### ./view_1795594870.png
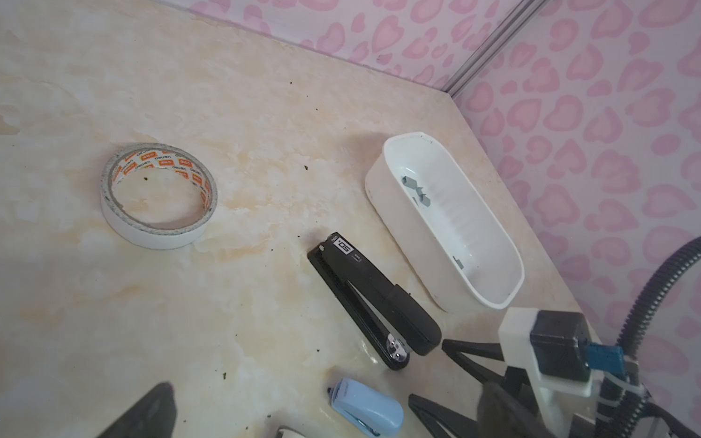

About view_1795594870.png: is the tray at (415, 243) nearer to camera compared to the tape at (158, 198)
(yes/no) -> No.
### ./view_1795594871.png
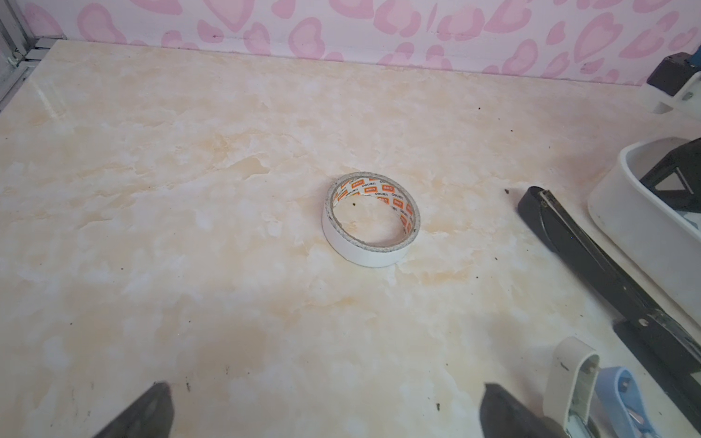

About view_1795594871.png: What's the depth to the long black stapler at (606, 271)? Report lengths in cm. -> 30.8 centimeters.
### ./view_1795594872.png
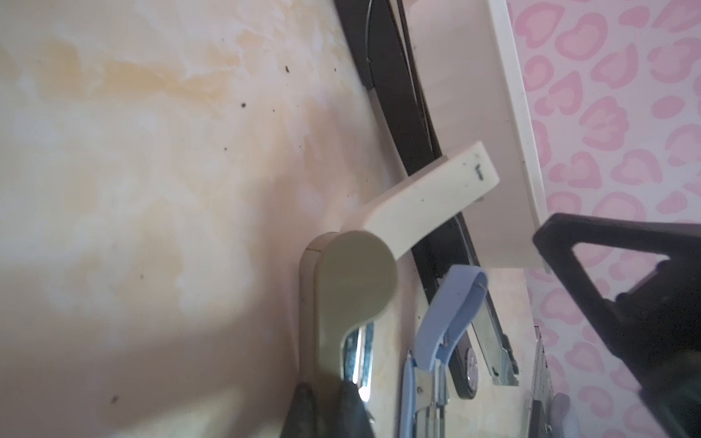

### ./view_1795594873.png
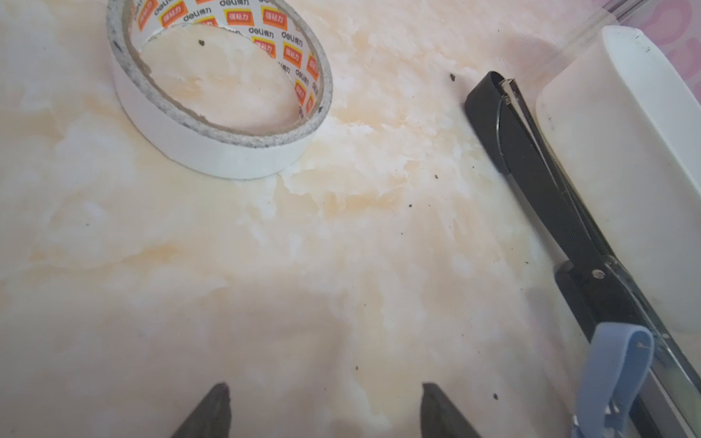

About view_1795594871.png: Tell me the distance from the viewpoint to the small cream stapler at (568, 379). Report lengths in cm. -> 21.2 centimeters.
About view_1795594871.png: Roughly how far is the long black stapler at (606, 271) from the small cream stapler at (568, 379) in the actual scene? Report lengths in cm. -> 14.4 centimeters.
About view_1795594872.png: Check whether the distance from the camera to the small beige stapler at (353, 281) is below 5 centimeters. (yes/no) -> No.
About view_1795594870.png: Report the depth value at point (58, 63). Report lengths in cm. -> 28.2 centimeters.
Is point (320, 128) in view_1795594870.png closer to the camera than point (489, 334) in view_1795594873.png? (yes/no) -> No.
